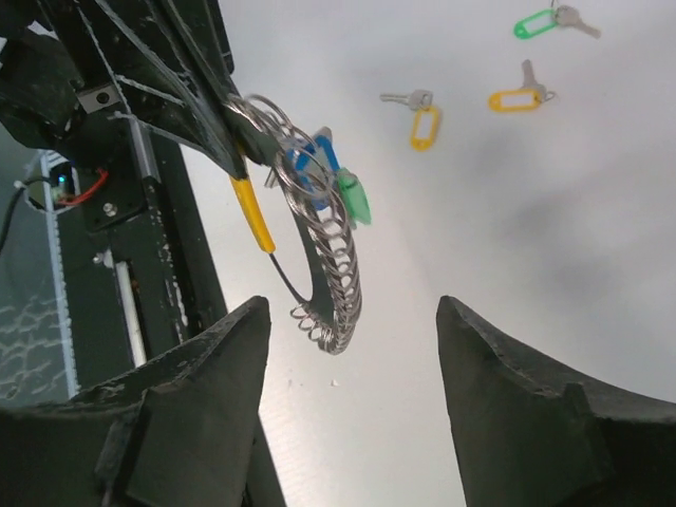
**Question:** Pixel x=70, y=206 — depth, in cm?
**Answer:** 51.3cm

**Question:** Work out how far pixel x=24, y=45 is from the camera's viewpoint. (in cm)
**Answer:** 39.5cm

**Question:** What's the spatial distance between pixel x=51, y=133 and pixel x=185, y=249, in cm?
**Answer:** 16.2cm

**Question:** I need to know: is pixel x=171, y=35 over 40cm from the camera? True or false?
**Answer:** False

